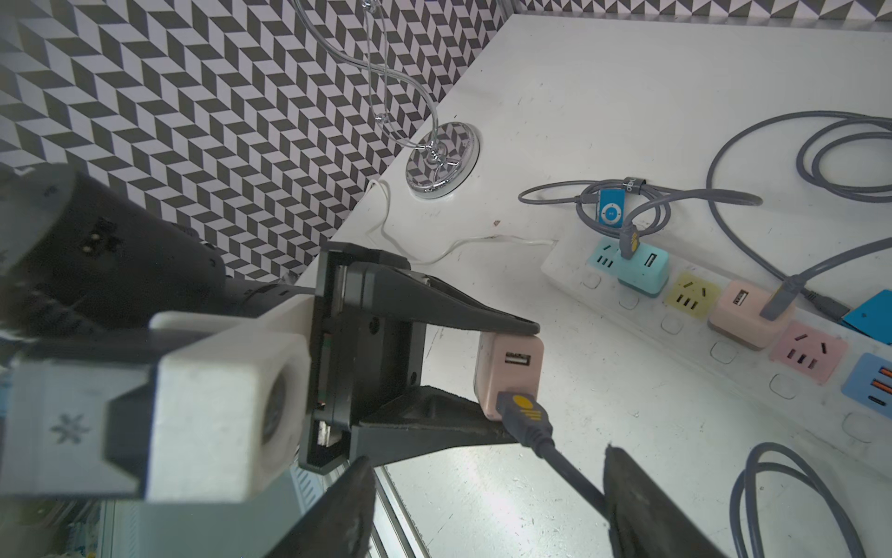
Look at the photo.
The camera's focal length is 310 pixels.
Input: Tell me the along-axis distance from the gripper's tips to the grey USB plug at column 523, row 418.
A) 26 mm B) 55 mm
Output: A) 26 mm
Input: Checking alignment with the grey USB plug at column 523, row 418: does the arm go left or right?
A) right B) left
Output: A) right
Input: Tell me the gap between the fingertips and the teal charger at column 645, row 272.
A) 262 mm B) 177 mm
Output: A) 262 mm
Input: How much more forward travel do the fingers need to be level with the pink USB charger cube at column 506, row 372?
A) 52 mm B) 31 mm C) 85 mm
Output: A) 52 mm
Input: whats the distance gripper tips -> the white power strip at column 593, row 283
A) 277 mm B) 125 mm C) 186 mm
Output: A) 277 mm
Input: Is the pink USB charger cube at column 506, row 372 further left than the gripper is?
A) No B) Yes
Output: A) No
